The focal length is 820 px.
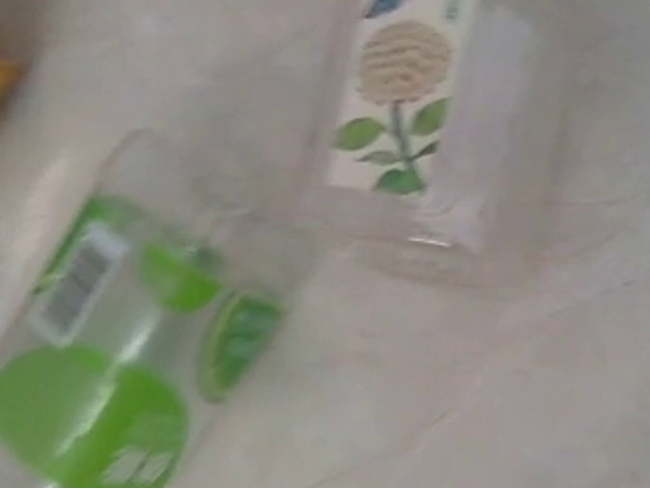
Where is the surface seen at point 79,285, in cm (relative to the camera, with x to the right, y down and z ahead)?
(-6.7, 1.2, 22.6)

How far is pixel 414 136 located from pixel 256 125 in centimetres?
10.4

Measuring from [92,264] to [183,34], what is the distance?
0.120m

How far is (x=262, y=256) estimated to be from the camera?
0.274 m

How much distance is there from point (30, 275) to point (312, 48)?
0.137 m

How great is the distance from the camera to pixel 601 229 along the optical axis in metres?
0.229

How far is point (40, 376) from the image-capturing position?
224 mm

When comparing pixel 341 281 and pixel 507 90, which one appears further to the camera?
pixel 341 281

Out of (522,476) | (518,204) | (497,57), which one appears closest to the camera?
(497,57)

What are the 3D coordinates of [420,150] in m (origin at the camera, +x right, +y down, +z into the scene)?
(0.022, -0.022, 0.193)

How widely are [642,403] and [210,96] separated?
0.180 meters

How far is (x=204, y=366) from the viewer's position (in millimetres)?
233

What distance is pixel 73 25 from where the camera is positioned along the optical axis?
33.7cm

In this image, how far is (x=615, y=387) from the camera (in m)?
0.216

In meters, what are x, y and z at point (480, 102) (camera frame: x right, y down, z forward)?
(0.037, -0.033, 0.197)

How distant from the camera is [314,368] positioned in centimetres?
25.5

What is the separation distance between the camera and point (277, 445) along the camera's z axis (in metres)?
0.254

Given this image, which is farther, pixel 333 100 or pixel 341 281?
pixel 341 281

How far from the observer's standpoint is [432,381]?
23.8 centimetres

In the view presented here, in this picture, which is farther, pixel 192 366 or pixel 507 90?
pixel 192 366

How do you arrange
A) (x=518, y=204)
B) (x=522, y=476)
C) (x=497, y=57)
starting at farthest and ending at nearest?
(x=518, y=204) → (x=522, y=476) → (x=497, y=57)

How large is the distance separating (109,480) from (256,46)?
0.515 feet

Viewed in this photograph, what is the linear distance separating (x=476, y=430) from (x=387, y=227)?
72mm
